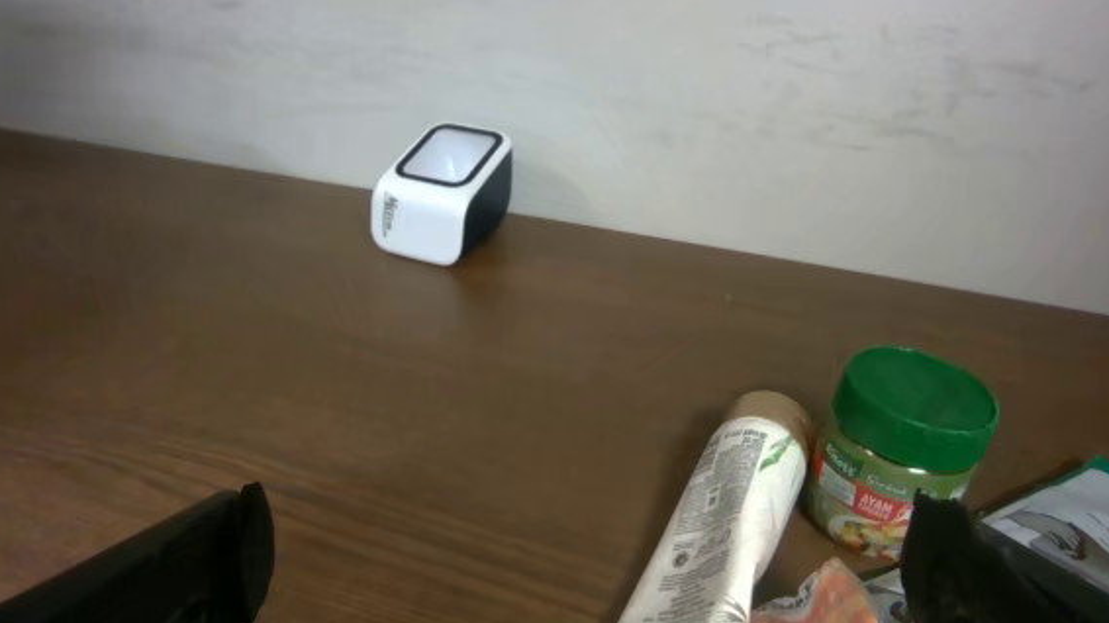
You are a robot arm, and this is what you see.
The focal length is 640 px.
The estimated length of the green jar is 97 mm.
